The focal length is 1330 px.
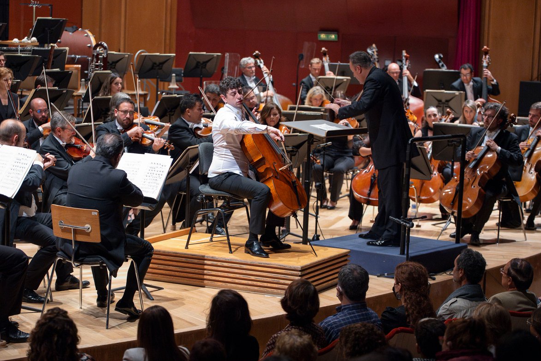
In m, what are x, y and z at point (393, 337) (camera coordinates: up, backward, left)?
(-0.72, -6.10, -0.56)

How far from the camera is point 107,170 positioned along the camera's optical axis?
7.34 meters

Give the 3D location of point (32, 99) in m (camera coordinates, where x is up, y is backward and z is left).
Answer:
(0.71, -11.68, 2.10)

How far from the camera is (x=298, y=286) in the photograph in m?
5.91

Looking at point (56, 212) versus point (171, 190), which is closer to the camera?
point (56, 212)

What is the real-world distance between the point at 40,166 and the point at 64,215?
61 centimetres

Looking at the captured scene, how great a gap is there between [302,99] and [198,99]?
8112 mm

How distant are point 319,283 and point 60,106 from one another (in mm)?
4491

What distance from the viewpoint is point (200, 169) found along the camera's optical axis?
31.9ft

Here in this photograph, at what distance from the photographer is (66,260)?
24.3 ft

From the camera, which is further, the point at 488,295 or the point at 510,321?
the point at 488,295

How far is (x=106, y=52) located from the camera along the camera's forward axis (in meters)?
16.7

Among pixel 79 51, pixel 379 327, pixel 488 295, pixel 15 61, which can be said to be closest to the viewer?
pixel 379 327

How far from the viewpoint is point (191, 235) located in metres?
10.1

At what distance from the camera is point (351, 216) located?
12346 mm

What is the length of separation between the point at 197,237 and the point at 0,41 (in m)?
7.03

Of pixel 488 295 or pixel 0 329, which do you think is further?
pixel 488 295

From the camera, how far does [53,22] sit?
16341 mm

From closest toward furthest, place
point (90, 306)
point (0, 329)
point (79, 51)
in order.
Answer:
point (0, 329) < point (90, 306) < point (79, 51)

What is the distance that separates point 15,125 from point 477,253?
2.78 metres

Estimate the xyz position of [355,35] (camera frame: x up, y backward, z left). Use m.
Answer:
(2.54, -23.34, -1.49)

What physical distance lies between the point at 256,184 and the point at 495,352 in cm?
409

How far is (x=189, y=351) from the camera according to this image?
5863mm
